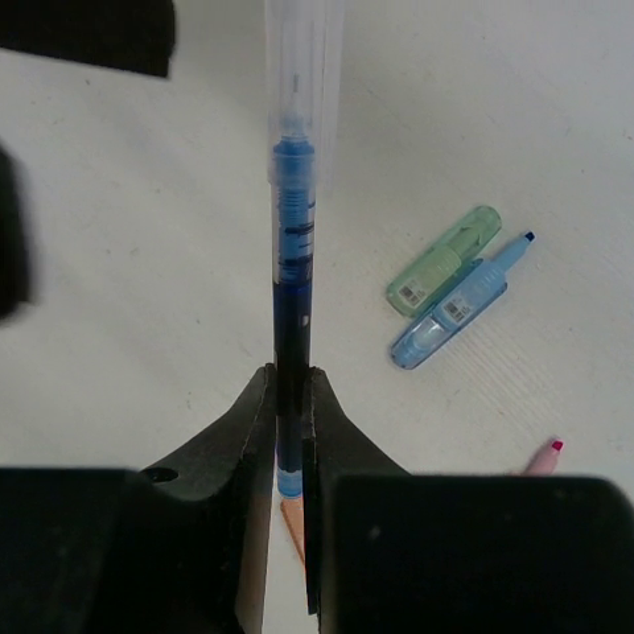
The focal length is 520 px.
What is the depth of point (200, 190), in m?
0.353
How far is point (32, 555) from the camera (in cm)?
3.1
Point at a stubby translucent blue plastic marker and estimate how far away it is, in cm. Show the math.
Location: (482, 283)
Edges: (400, 365), (533, 232)
Apparent size = sqrt((533 - 400)^2 + (365 - 232)^2) = 188 px
Physical size: about 11.7 cm
Depth = focal length * physical size / apparent size = 520 * 11.7 / 188 = 32.4 cm
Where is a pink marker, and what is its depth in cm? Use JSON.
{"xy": [544, 461], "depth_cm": 31.9}
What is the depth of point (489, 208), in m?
0.324
